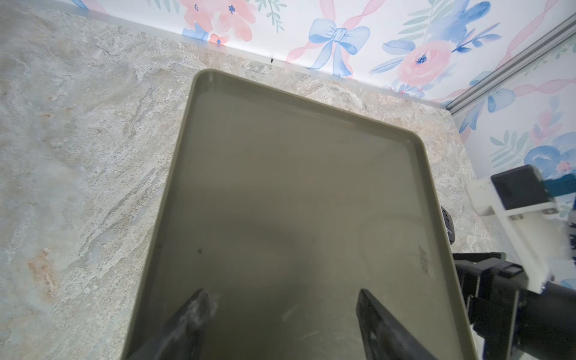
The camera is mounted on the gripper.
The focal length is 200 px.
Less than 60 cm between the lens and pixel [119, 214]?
yep
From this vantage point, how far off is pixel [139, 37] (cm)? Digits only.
36.8
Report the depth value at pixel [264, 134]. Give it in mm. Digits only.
144
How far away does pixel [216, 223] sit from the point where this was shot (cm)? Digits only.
11.6
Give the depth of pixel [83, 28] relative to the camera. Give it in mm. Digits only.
338
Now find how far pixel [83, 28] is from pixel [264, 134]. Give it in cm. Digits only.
43.2
